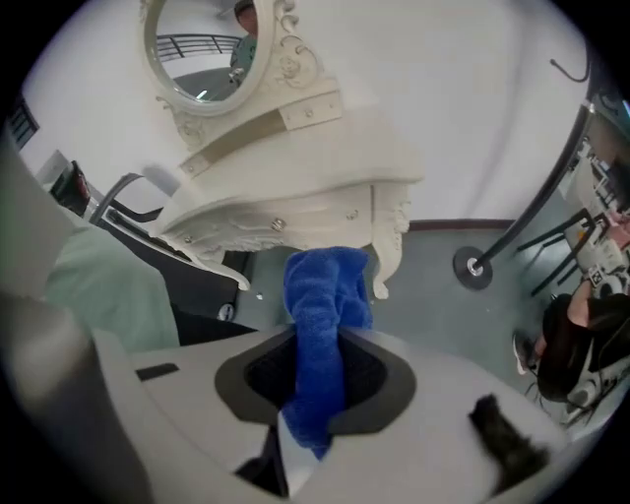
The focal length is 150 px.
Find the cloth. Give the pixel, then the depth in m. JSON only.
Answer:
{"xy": [325, 296], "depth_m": 0.102}

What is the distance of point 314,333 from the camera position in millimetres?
90

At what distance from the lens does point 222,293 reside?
0.94m

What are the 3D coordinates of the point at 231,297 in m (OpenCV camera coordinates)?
(-0.640, 0.350, 1.010)

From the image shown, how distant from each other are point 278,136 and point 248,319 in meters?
1.12

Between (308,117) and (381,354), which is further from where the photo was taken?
(308,117)

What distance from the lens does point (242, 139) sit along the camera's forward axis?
0.47 meters

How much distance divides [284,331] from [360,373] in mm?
55

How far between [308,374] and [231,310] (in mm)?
1177

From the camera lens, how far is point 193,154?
1.423 feet

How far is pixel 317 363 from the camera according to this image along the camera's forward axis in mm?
82

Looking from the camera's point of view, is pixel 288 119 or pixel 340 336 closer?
pixel 340 336

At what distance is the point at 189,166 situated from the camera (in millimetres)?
489

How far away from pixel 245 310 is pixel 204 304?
1.015ft

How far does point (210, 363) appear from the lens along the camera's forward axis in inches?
1.86

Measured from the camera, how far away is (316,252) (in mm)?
117

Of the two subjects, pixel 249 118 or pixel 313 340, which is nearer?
pixel 313 340

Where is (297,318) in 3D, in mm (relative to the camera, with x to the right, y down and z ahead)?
(-13, 46, 97)
